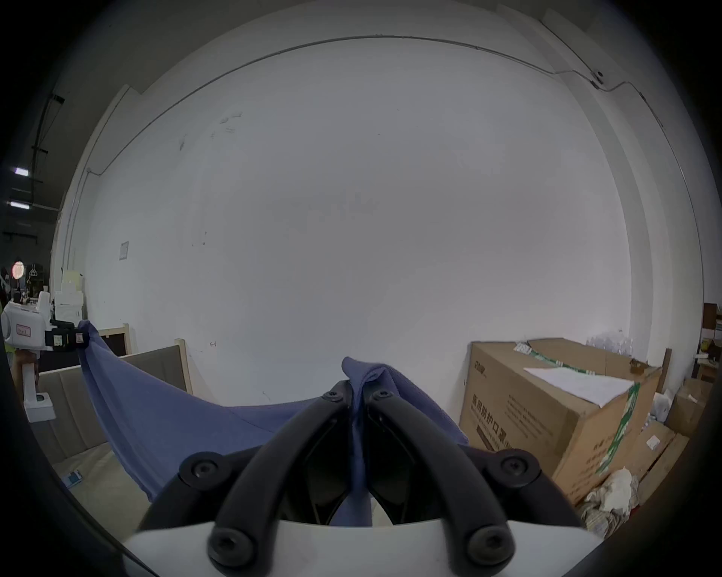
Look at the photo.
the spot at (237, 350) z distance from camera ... 883 millimetres
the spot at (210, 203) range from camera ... 909 millimetres
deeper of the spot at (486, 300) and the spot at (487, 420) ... The spot at (486, 300)
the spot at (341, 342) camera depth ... 833 millimetres
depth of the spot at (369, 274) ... 822 millimetres
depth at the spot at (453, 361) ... 786 millimetres
